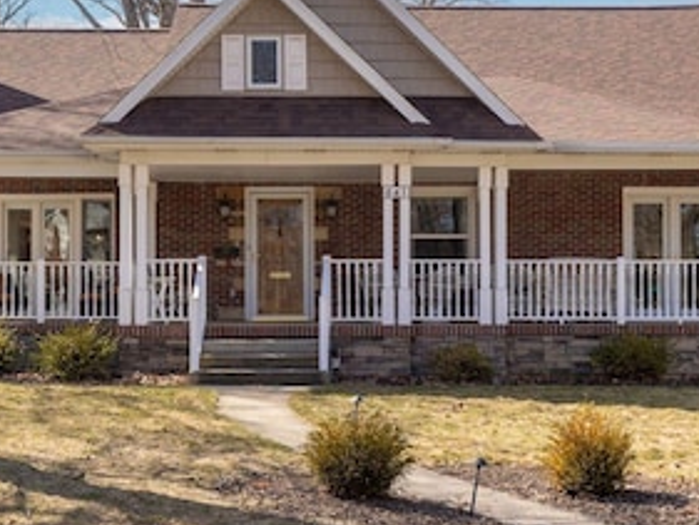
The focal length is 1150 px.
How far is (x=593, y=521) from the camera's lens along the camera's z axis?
9.09 meters

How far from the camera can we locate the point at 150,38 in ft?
77.6

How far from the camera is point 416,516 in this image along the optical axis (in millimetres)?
9011

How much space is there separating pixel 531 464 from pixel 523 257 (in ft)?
29.7

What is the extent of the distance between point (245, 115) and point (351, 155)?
1833 mm

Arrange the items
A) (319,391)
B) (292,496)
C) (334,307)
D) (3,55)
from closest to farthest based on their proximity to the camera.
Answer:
(292,496) → (319,391) → (334,307) → (3,55)

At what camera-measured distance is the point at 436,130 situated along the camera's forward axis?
1762 centimetres

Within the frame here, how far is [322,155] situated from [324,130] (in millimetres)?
374

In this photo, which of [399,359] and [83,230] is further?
[83,230]

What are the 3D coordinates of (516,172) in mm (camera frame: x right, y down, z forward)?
(2890, -1553, 19860)

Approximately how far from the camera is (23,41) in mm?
23321

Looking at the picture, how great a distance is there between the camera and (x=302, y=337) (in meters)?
17.9

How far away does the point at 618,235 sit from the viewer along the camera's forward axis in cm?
1990

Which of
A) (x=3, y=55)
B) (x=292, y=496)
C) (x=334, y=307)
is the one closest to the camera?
(x=292, y=496)

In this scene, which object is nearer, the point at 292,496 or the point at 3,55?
the point at 292,496

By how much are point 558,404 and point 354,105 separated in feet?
19.8

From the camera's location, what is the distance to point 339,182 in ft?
66.2

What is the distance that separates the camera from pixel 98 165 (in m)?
18.0

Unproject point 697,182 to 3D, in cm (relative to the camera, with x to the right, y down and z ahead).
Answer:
(604, -138, 1985)

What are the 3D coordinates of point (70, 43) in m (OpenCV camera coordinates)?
(-5.65, -4.44, 23.33)

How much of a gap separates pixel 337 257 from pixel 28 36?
846cm

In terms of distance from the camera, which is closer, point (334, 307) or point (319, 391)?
point (319, 391)

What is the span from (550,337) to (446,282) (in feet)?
6.03
